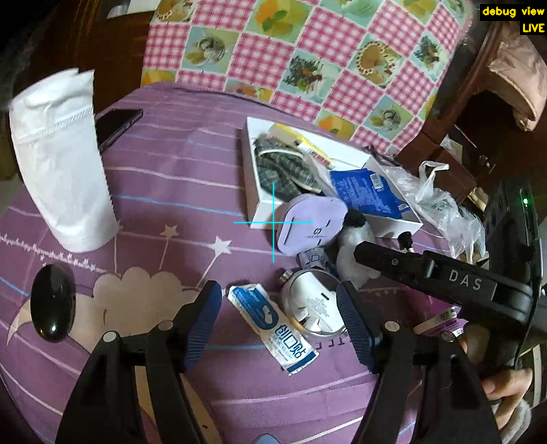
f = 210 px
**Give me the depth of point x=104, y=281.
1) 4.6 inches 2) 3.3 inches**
1

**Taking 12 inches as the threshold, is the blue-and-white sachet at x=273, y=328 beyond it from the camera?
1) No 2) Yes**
1

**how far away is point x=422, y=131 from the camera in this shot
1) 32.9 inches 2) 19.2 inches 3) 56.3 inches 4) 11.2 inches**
2

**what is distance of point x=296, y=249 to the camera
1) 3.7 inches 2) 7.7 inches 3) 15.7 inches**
2

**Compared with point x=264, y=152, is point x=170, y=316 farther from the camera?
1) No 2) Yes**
1

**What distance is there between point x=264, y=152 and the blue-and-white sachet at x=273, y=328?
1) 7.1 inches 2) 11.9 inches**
1

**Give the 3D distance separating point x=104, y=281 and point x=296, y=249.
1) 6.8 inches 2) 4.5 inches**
1

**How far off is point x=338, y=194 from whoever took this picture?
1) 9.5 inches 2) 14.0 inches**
1

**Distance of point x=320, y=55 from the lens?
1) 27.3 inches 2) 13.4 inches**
2

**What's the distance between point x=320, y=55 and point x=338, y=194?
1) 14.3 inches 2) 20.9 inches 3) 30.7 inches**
1

